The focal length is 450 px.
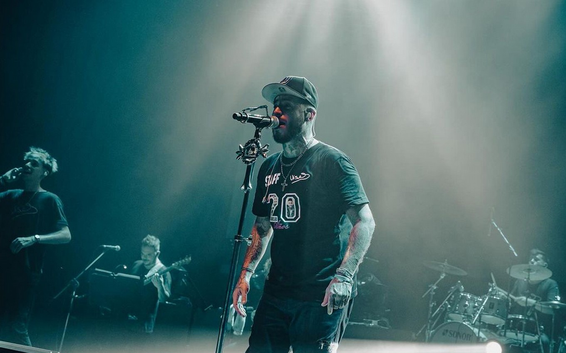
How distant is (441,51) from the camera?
7195 millimetres

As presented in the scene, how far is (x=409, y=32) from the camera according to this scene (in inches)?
281

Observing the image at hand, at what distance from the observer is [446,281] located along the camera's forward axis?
848 centimetres

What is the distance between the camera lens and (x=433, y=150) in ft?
25.7

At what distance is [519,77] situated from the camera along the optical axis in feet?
23.5

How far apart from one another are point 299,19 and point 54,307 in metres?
5.53

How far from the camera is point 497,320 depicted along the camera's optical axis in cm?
636

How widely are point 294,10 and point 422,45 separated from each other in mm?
2136

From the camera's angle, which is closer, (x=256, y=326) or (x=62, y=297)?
(x=256, y=326)

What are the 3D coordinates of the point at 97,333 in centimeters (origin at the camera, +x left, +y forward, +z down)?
(209, 507, 176)

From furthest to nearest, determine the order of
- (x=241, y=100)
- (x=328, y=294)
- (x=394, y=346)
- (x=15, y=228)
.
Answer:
(x=241, y=100) → (x=394, y=346) → (x=15, y=228) → (x=328, y=294)

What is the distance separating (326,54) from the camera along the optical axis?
7.66 meters

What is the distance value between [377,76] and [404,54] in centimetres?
60

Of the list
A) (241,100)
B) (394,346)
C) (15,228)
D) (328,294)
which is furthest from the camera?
(241,100)

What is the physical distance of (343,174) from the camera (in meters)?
2.46

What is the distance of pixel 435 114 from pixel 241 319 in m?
4.61

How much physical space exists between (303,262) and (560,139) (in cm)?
686

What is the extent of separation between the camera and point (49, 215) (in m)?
5.37

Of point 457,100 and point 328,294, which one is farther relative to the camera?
point 457,100

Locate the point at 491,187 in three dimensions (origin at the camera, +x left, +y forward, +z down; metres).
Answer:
(-3.59, 7.75, 0.19)

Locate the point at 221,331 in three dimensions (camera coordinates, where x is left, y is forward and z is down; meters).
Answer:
(0.31, 2.25, 0.78)

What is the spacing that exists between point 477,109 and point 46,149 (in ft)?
22.0

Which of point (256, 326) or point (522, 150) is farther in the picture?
point (522, 150)
